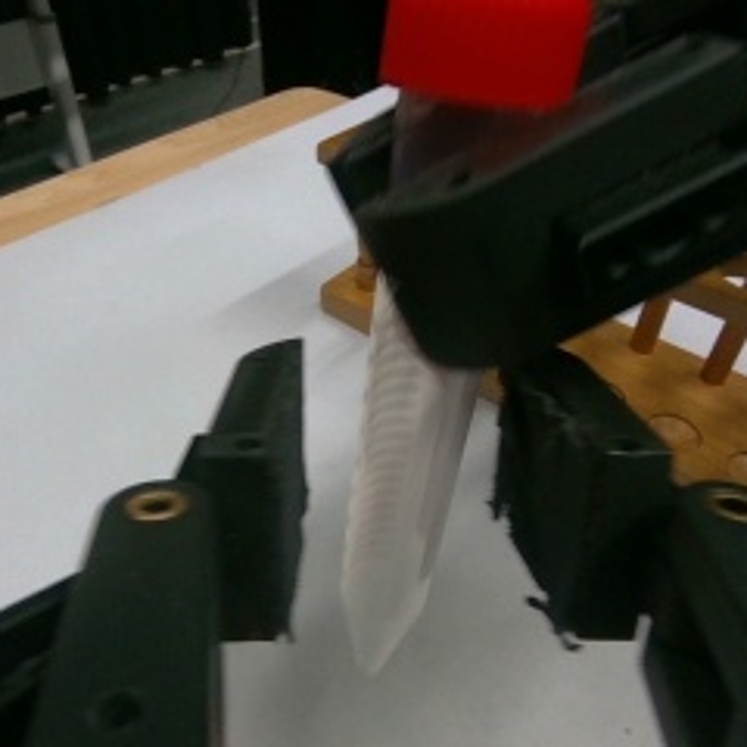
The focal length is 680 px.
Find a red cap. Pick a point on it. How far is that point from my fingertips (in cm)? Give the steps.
Where the fingertips would meet: pixel (400, 419), depth ≈ 11.4 cm
Red cap: pixel (480, 54), depth ≈ 5.5 cm
Forward = object depth − fingertip depth = 5.5 − 11.4 = -5.9 cm
Right of the fingertips ≈ 0.2 cm
Down from the fingertips ≈ -3.3 cm
Distance = √(forward² + right² + down²) = √((-5.9)² + 0.2² + (-3.3)²) = 6.8 cm
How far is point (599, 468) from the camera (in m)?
0.084
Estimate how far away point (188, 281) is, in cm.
35.2
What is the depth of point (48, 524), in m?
0.240
